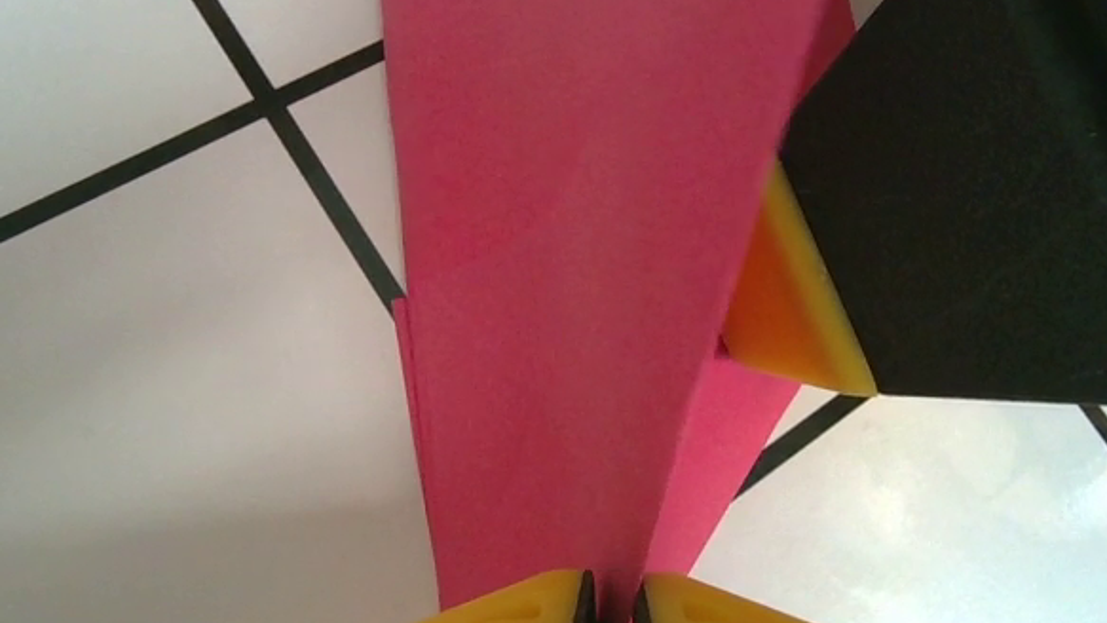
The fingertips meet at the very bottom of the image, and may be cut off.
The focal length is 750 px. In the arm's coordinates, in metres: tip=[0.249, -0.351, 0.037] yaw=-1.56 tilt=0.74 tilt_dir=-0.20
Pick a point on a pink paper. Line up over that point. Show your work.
Pink paper: at (570, 196)
Going straight down, the gripper lands at: (579, 589)
Error right in the picture ≈ -0.003 m
Error up in the picture ≈ 0.066 m
Picture right, in the arm's axes = (cos(yaw), sin(yaw)) = (cos(-1.56), sin(-1.56)) = (0.011, -1.000)
Picture up, in the arm's axes = (-sin(yaw), cos(yaw)) = (1.000, 0.011)
Move = error right · picture right + error up · picture up = -0.003 · (0.011, -1.000) + 0.066 · (1.000, 0.011) = (0.066, 0.004) m
New position = tip + move = (0.249, -0.351) + (0.066, 0.004) = (0.315, -0.347) m
Distance to move = √(0.066² + 0.004²) = 0.066 m
Lined up already (within 0.02 m)? 0.066 ≥ 0.02, so no
